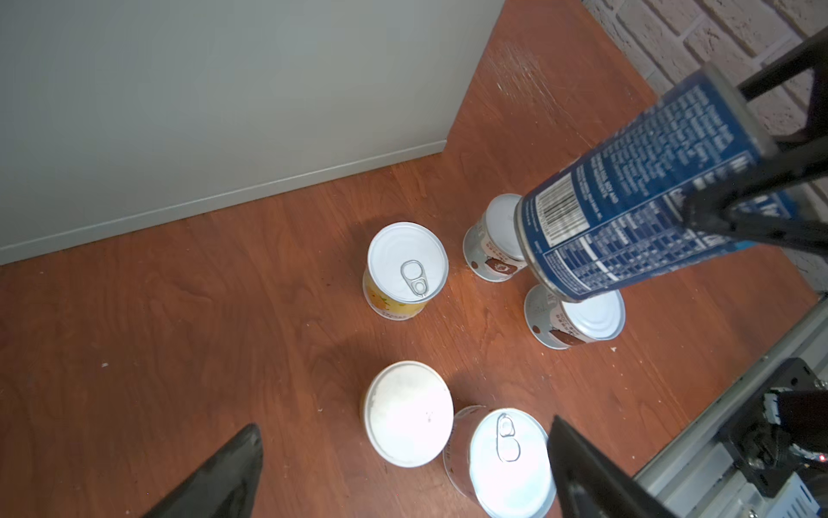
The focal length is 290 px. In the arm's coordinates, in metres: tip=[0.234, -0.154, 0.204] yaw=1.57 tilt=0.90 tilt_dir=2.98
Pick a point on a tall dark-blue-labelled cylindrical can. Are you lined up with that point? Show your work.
Tall dark-blue-labelled cylindrical can: pixel (628, 215)
Spot straight below the gripper: (369, 423)
Error right in the picture ≈ 0.118 m
Error up in the picture ≈ 0.092 m
Picture right, in the arm's axes = (cos(yaw), sin(yaw)) = (cos(1.57), sin(1.57)) = (0.001, 1.000)
Picture up, in the arm's axes = (-sin(yaw), cos(yaw)) = (-1.000, 0.001)
Move = error right · picture right + error up · picture up = 0.118 · (0.001, 1.000) + 0.092 · (-1.000, 0.001) = (-0.092, 0.118) m
Target = tip + move = (0.234, -0.154) + (-0.092, 0.118) = (0.142, -0.036) m
Distance to move = √((-0.092)² + 0.118²) = 0.150 m
Lined up (within 0.02 m)? 0.150 ≥ 0.02, so no
